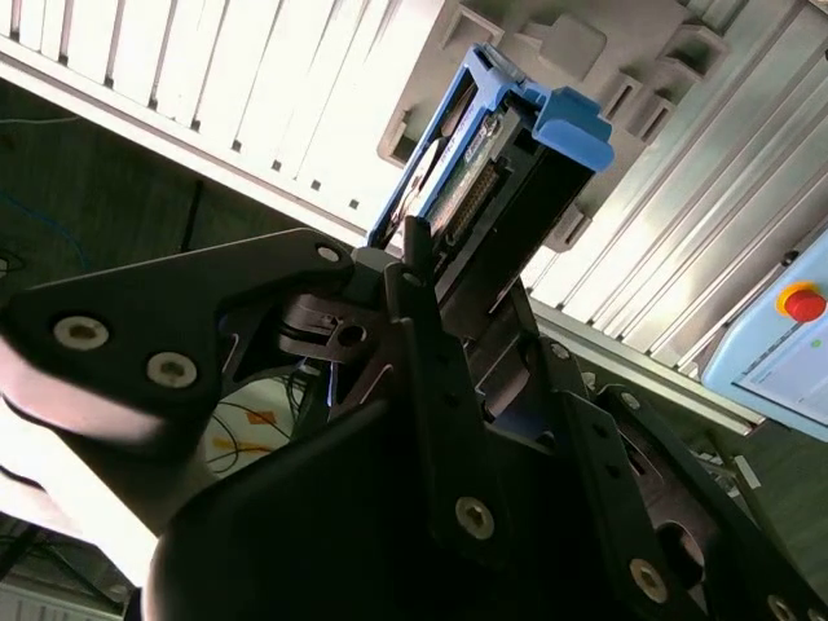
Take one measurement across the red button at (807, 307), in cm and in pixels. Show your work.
Real span ≈ 2.9 cm
Endpoints: (793, 293), (817, 317)
Span in the image = √((817 − 793)² + (317 − 293)²) = 34 px
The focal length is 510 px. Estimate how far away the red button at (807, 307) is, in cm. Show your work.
Distance = focal length × real span / span in the image = 510 × 2.9 / 34 = 43.5 cm
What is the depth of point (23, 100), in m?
1.279
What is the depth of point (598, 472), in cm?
8.6
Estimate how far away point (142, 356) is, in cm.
7.0
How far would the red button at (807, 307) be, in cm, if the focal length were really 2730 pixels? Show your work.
Distance = focal length × real span / span in the image = 2730 × 2.9 / 34 = 232.9 cm
